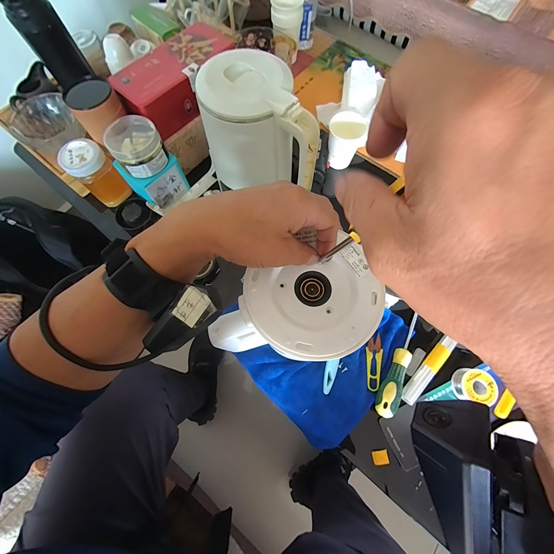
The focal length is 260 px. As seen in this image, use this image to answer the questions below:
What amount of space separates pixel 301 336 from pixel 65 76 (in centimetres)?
69.3

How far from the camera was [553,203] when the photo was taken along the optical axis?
6.5cm

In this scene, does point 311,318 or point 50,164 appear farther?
point 50,164

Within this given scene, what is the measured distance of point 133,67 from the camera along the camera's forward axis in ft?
1.430

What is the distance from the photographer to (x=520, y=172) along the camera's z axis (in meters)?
0.068

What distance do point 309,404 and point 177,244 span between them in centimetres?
34.1

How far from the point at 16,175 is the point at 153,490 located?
817mm

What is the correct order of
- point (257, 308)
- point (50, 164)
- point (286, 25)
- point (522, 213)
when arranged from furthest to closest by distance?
1. point (286, 25)
2. point (50, 164)
3. point (257, 308)
4. point (522, 213)

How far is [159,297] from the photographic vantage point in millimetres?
218

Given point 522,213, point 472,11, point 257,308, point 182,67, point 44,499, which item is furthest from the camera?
point 472,11

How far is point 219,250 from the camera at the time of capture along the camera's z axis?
20.3cm

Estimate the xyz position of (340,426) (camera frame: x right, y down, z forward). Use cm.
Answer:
(10.0, 23.4, 40.2)

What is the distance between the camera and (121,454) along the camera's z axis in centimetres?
32.7

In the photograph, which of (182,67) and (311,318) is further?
(182,67)

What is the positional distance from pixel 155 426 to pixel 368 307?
0.328m

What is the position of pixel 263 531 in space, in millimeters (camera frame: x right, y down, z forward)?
(-36, 695, 700)

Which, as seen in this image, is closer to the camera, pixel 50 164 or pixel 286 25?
pixel 50 164

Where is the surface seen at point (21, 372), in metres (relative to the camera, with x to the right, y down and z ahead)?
(-0.202, 0.075, 0.204)

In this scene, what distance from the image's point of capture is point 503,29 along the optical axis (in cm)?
80.6

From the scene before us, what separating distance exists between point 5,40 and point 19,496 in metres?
0.977

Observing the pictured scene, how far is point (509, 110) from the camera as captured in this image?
0.227 feet

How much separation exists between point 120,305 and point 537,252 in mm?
240

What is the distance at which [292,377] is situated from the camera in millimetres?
421
